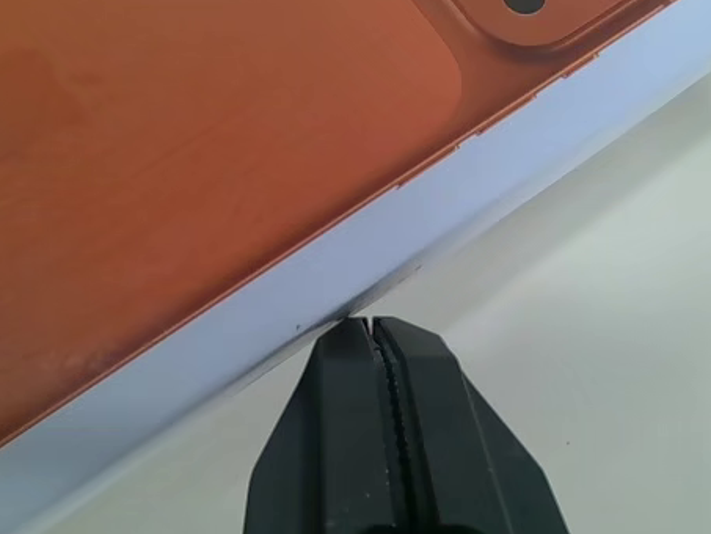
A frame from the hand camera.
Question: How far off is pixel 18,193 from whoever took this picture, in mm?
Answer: Around 94 mm

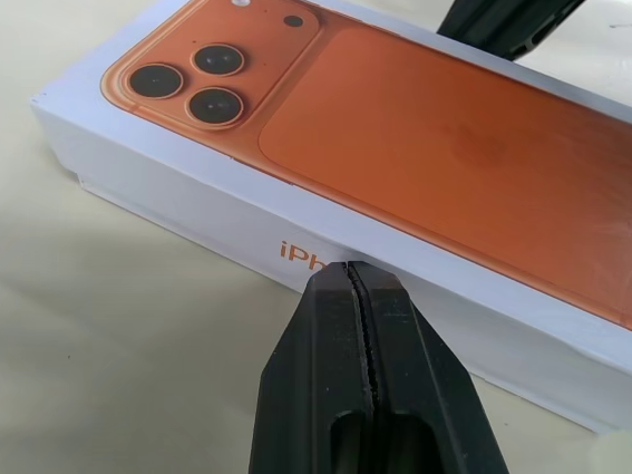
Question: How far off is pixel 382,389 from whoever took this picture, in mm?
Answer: Around 59 mm

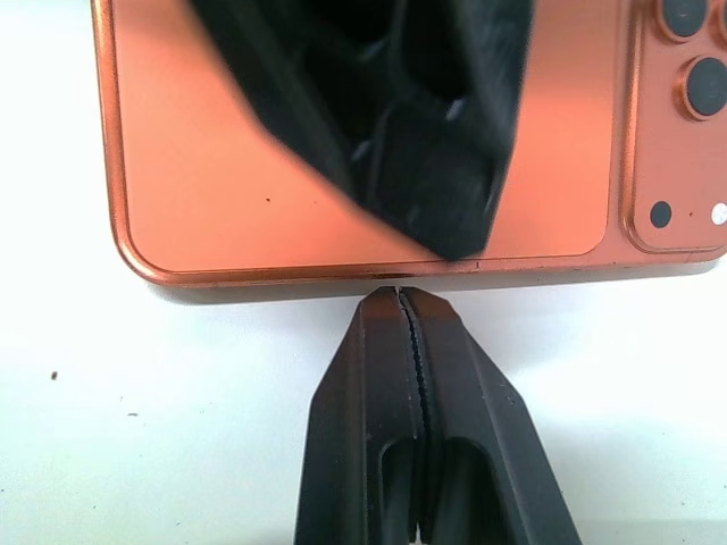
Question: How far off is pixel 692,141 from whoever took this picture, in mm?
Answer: Around 115 mm

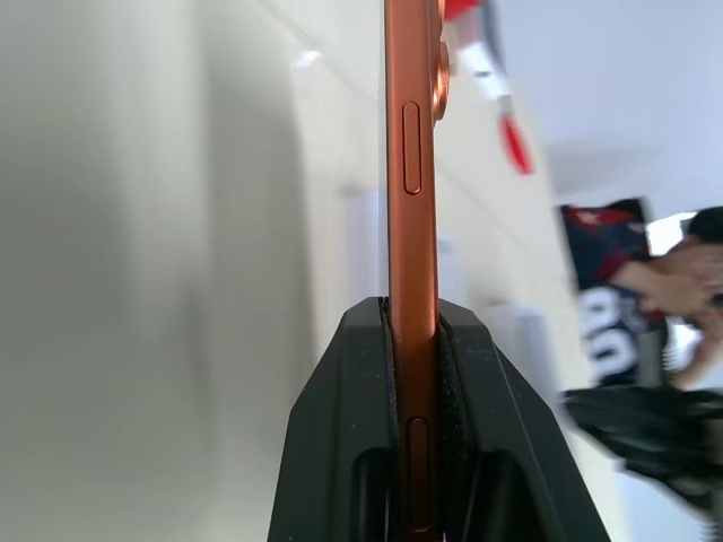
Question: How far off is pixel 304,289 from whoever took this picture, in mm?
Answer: Around 201 mm

